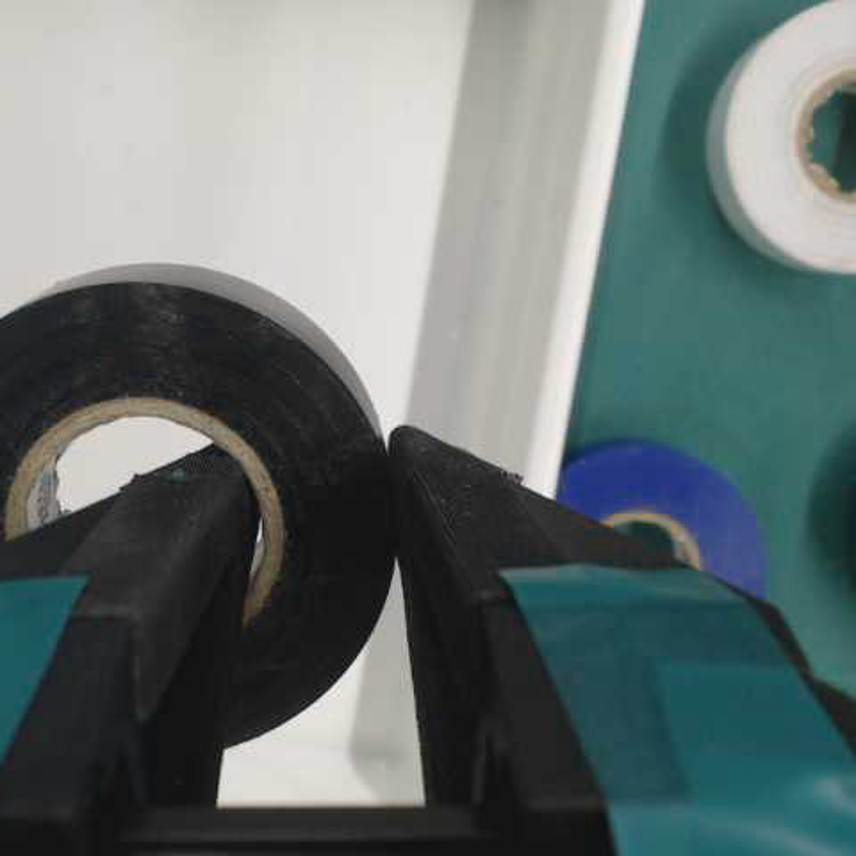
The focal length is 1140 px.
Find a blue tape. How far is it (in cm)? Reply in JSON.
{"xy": [610, 480], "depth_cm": 33.2}
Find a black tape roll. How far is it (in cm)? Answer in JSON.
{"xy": [91, 355], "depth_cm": 13.9}
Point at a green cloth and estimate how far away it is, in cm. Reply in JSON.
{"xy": [742, 361], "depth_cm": 34.4}
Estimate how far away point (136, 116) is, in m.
0.340
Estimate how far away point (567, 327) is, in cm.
30.3
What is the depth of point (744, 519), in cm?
33.1
